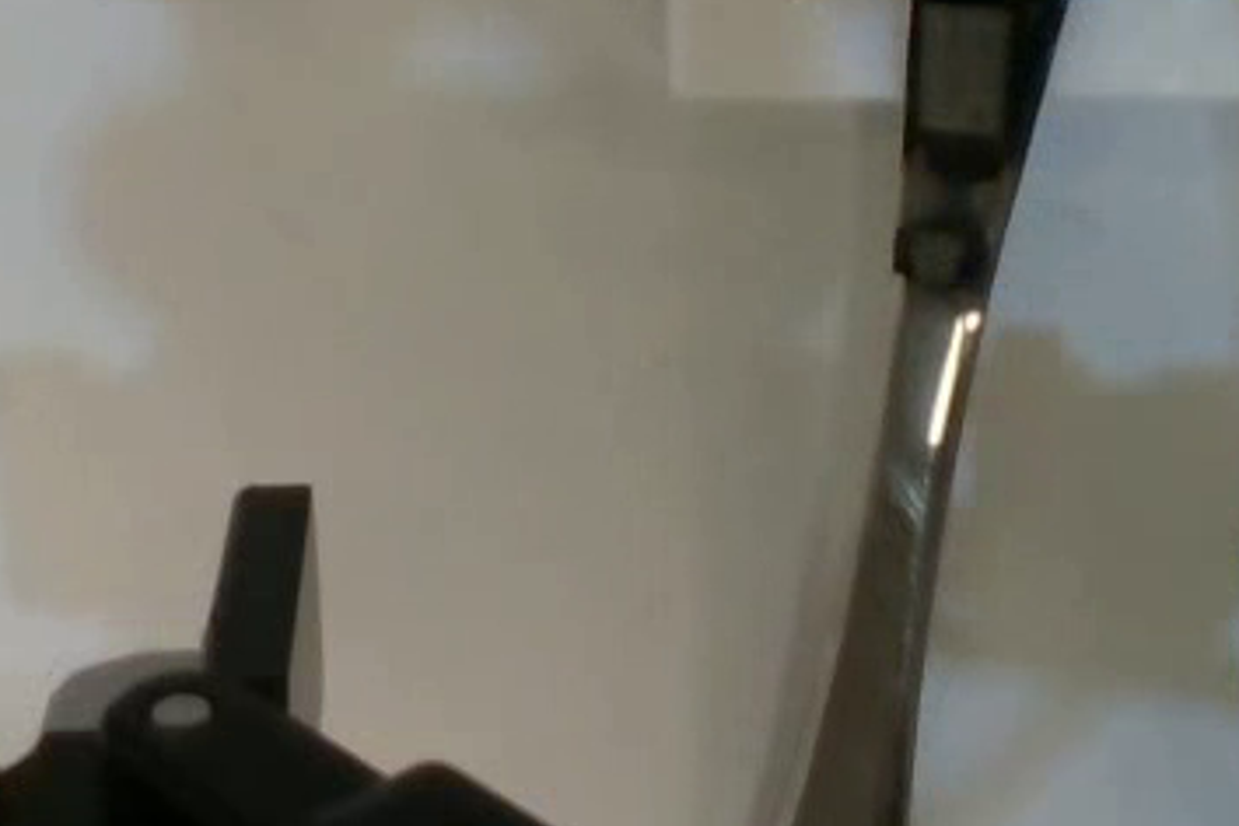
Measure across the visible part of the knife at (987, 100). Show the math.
Real size ≈ 1.5 cm
Endpoints: (903, 83), (1036, 110)
Size in the image = √((1036 - 903)² + (110 - 83)²) = 136 px
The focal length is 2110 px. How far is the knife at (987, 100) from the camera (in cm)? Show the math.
Depth = focal length · real size / size in the image = 2110 · 1.5 / 136 = 23.3 cm
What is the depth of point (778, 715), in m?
0.276
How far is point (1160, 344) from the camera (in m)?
0.257
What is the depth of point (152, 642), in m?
0.297
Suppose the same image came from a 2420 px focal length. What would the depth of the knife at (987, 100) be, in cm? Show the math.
Depth = focal length · real size / size in the image = 2420 · 1.5 / 136 = 26.7 cm
